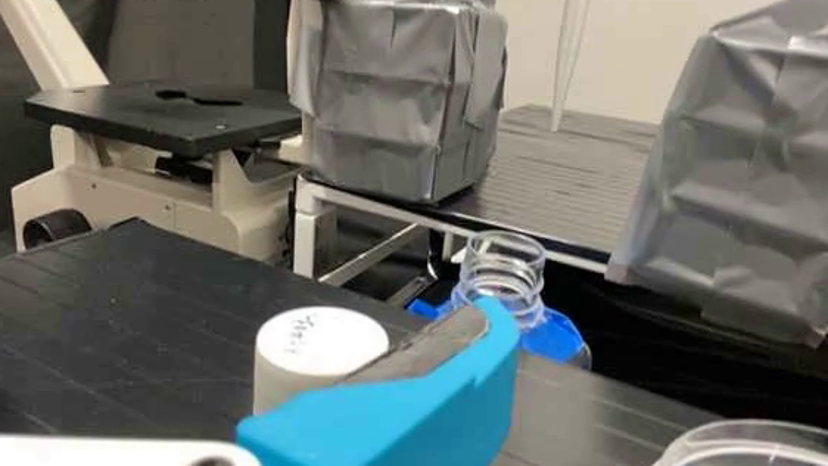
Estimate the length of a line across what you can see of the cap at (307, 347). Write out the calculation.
True size ~ 3.8 cm
Endpoints: (254, 369), (376, 321)
Size in the image = sqrt((376 - 254)**2 + (369 - 321)**2) = 131 px
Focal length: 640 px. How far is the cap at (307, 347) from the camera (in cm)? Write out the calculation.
Depth = focal length * true size / size in the image = 640 * 3.8 / 131 = 18.6 cm
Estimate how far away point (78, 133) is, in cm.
51.4
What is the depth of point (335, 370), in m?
0.17
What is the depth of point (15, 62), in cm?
93.5
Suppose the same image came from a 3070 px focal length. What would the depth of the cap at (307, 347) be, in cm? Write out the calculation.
Depth = focal length * true size / size in the image = 3070 * 3.8 / 131 = 89.1 cm
